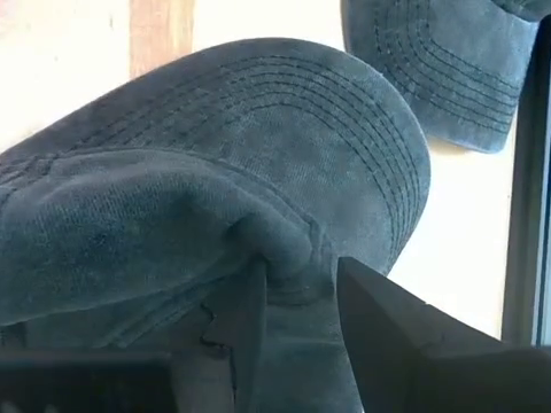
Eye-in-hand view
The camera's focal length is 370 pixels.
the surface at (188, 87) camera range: 4.7 inches.
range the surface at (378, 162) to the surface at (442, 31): 3.7 inches.
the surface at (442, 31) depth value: 7.3 inches.
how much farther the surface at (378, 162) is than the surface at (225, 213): 1.6 inches.
